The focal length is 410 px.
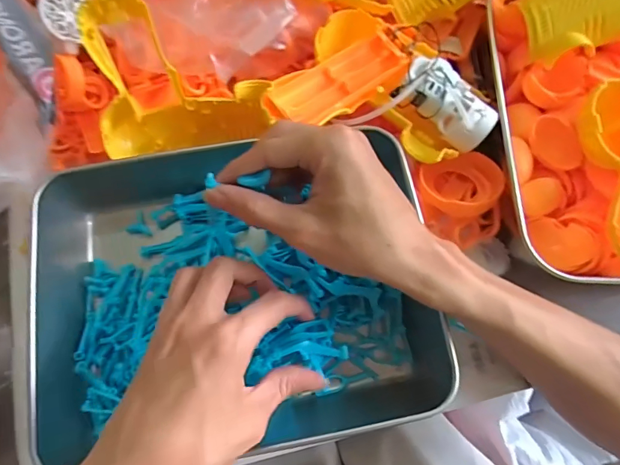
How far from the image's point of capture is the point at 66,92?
282 mm

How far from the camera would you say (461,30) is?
341 millimetres

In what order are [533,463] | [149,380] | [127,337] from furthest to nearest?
[533,463] → [127,337] → [149,380]

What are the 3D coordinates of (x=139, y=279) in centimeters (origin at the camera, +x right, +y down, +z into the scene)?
(-12.8, 3.5, 30.5)

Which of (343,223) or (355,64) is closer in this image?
(343,223)

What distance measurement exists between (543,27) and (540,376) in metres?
0.24

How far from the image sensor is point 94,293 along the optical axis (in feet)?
0.96

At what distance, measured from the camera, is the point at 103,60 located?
25.7 centimetres

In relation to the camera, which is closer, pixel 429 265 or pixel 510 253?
pixel 429 265

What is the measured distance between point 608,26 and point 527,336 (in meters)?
0.22

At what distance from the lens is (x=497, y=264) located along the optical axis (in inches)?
12.26

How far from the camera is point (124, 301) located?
0.29 meters

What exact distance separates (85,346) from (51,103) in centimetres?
16.4

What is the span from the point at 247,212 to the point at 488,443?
0.55 m

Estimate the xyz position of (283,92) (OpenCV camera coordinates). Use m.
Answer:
(-0.018, -0.094, 0.273)

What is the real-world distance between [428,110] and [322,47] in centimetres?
9.3

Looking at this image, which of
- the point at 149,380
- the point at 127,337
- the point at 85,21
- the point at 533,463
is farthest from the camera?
the point at 533,463

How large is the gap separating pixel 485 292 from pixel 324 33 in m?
0.21

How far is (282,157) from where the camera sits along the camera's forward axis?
21.8 cm

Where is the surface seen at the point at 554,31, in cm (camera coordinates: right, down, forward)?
(17.2, -14.2, 28.9)

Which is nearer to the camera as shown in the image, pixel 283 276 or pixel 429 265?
pixel 429 265

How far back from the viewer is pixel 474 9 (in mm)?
338

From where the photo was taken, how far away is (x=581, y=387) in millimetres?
249
